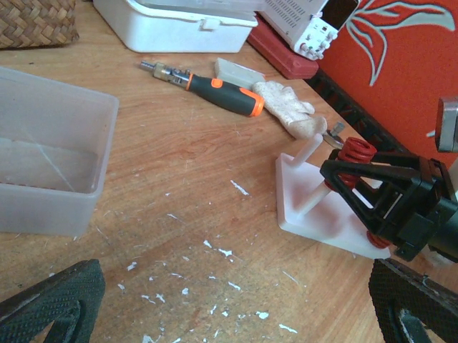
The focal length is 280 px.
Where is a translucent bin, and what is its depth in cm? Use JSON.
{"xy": [58, 124], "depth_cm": 24.9}
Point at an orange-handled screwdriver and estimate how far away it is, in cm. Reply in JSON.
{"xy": [232, 98], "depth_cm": 41.2}
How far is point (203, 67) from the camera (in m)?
0.486
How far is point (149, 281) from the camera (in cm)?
22.9
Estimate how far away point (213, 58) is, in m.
0.522
